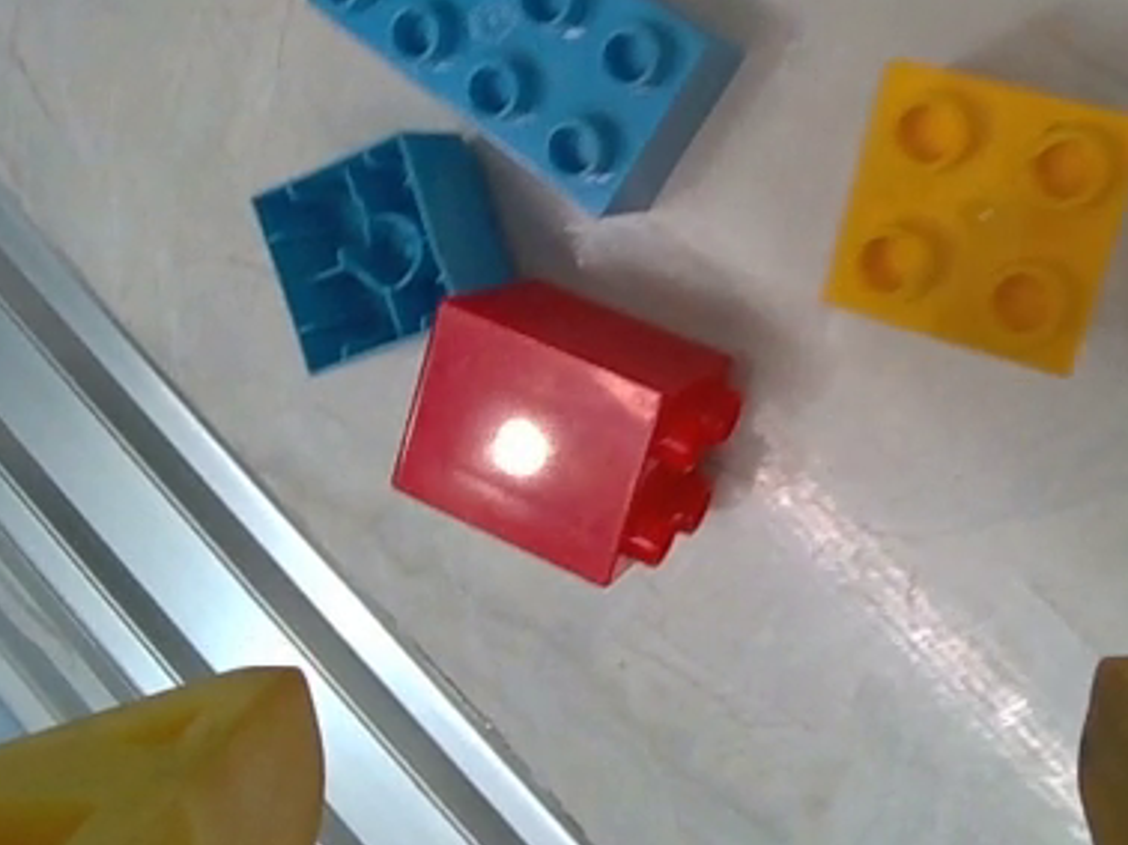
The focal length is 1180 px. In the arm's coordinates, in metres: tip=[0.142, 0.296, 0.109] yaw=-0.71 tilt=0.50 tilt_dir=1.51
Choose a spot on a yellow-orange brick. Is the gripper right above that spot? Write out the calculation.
Yellow-orange brick: pixel (995, 186)
Where the gripper would land: (890, 468)
Gap right in the picture ~ 0.018 m
Gap up in the picture ~ 0.043 m
Picture right, in the arm's axes = (cos(yaw), sin(yaw)) = (cos(-0.71), sin(-0.71)) = (0.758, -0.652)
Picture up, in the arm's axes = (-sin(yaw), cos(yaw)) = (0.652, 0.758)
Move = gap right * picture right + gap up * picture up = 0.018 * (0.758, -0.652) + 0.043 * (0.652, 0.758) = (0.042, 0.021) m
New position = tip + move = (0.142, 0.296) + (0.042, 0.021) = (0.184, 0.317) m
Length of the move = sqrt(0.042**2 + 0.021**2) = 0.047 m
Lined up (within 0.02 m)? 0.047 >= 0.02, so no
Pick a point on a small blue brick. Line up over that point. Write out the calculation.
Small blue brick: pixel (583, 76)
Where the gripper would land: (890, 468)
Gap right in the picture ~ -0.043 m
Gap up in the picture ~ 0.062 m
Picture right, in the arm's axes = (cos(yaw), sin(yaw)) = (cos(-0.71), sin(-0.71)) = (0.758, -0.652)
Picture up, in the arm's axes = (-sin(yaw), cos(yaw)) = (0.652, 0.758)
Move = gap right * picture right + gap up * picture up = -0.043 * (0.758, -0.652) + 0.062 * (0.652, 0.758) = (0.008, 0.075) m
New position = tip + move = (0.142, 0.296) + (0.008, 0.075) = (0.150, 0.371) m
Length of the move = sqrt(0.008**2 + 0.075**2) = 0.075 m
Lined up before moving (within 0.02 m)? 0.075 >= 0.02, so no
